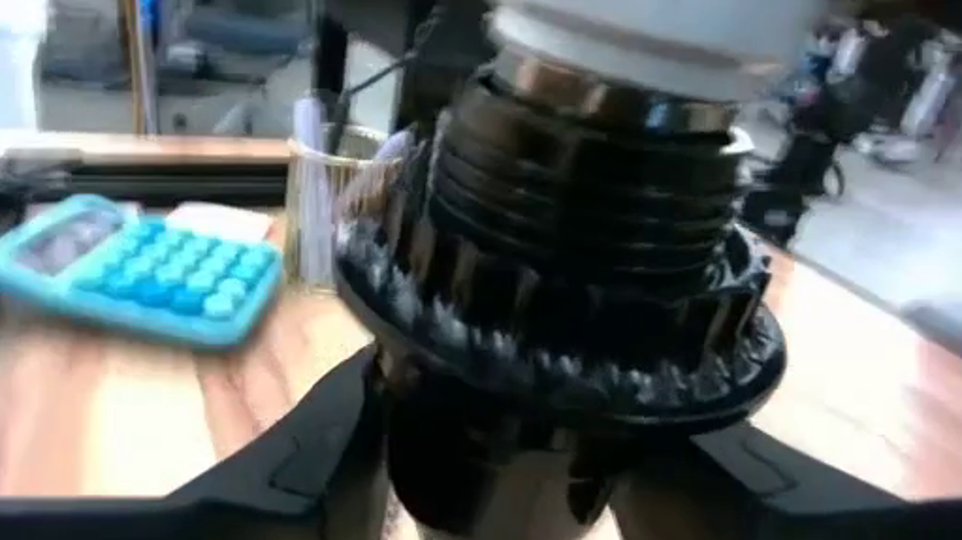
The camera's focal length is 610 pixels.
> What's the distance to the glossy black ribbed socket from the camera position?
0.069 m
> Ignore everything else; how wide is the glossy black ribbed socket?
0.049 m
